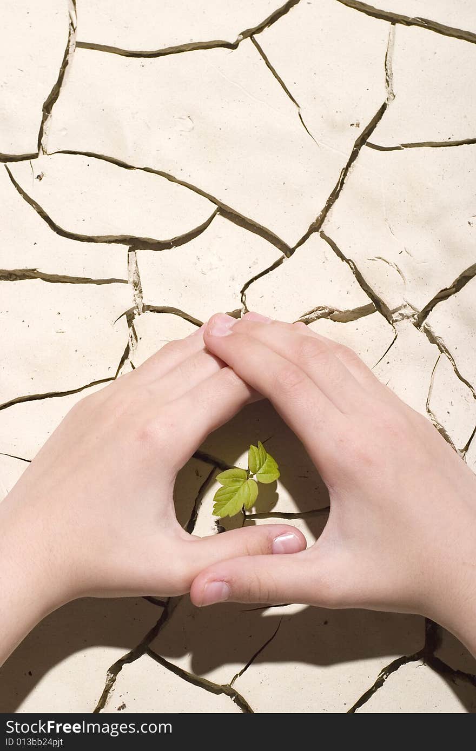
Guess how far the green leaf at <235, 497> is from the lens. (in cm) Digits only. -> 42.6
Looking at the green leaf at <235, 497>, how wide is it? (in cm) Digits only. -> 1.2
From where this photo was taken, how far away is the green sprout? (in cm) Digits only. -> 42.9
